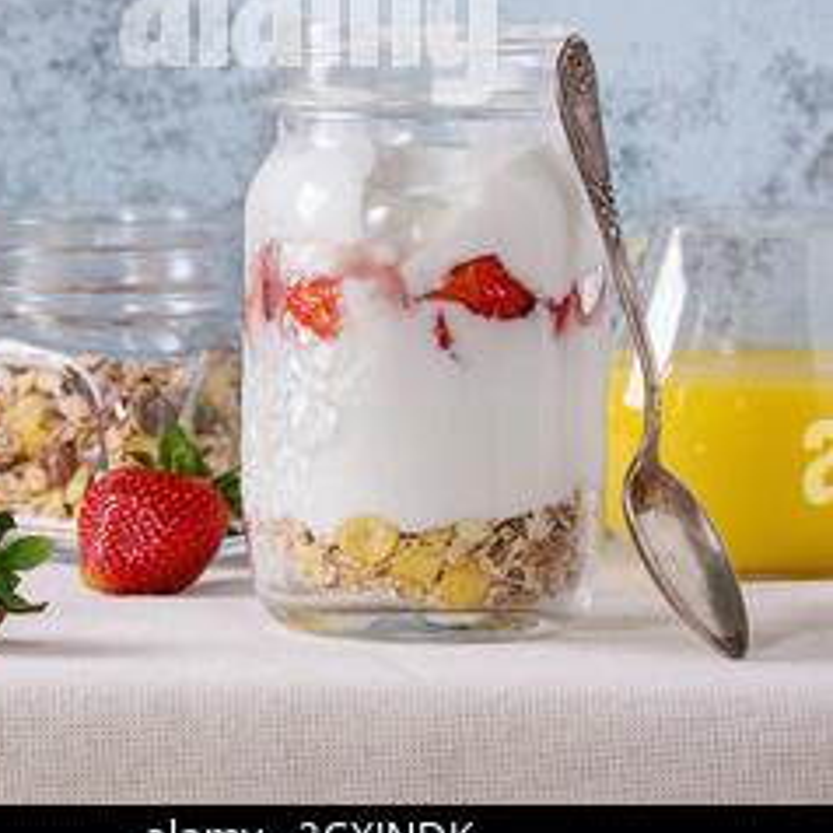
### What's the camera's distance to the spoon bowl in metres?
0.929m

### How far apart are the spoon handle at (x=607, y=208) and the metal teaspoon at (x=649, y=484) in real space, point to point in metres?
0.062m

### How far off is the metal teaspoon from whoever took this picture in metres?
0.939m

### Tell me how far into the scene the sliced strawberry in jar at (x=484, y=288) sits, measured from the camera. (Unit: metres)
0.916m

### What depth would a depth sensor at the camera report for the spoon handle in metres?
0.934m

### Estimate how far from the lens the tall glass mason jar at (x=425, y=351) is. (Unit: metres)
0.914m

